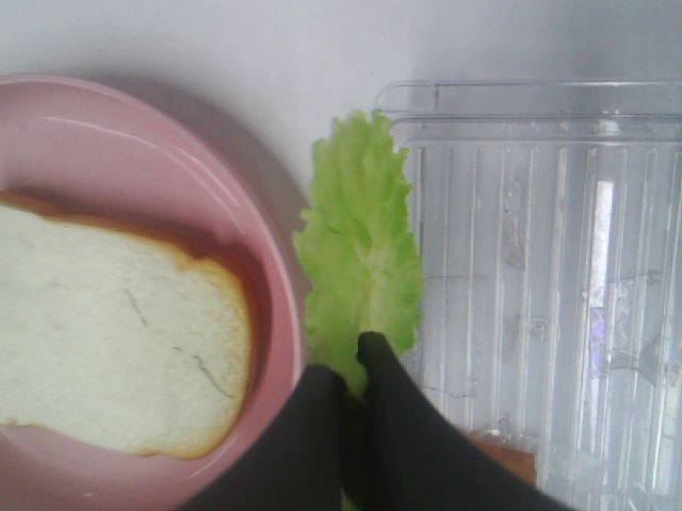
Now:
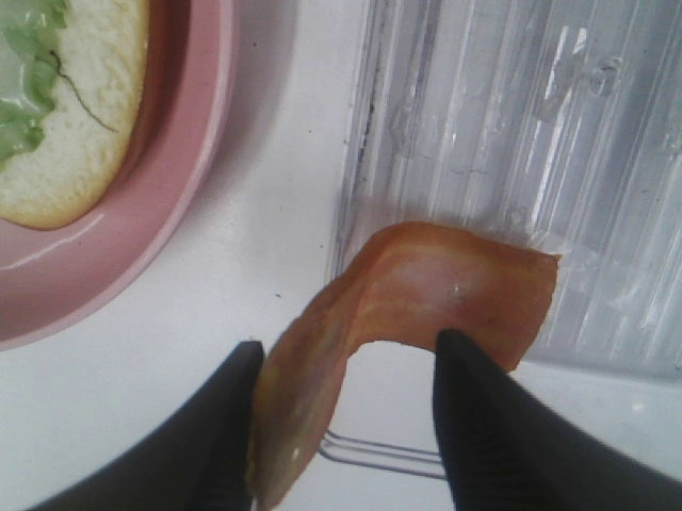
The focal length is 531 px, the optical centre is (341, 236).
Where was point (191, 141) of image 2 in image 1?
[278, 398]
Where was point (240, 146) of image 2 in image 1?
hidden
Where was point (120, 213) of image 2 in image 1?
[235, 443]
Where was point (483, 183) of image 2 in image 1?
[475, 402]
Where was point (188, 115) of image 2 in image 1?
[275, 380]
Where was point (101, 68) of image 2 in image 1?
[225, 363]
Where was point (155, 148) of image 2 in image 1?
[255, 400]
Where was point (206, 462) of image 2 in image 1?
on the gripper
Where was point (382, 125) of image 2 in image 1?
hidden
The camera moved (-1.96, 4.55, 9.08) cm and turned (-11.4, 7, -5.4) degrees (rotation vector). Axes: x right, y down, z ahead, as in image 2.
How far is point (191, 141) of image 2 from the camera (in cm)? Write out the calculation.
Same point in image 1: (278, 398)
Lens distortion: small
With the camera's turn undone = (278, 398) rotated by (11.4, -7, 5.4) degrees = (205, 281)
Shift in y = 281 - 141 = 140 px
Pixels from centre = 281 - 236 = 45 px
Depth = (focal length * move down - pixels from centre * move ahead) / shift = (531 * 4.55 - 45 * 9.08) / 140 = (2416.05 - 408.6) / 140 = 2007.45 / 140 = 14.3 cm
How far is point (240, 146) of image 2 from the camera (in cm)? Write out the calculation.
Same point in image 1: hidden, so can't triangulate
Estimated depth: about 16.8 cm
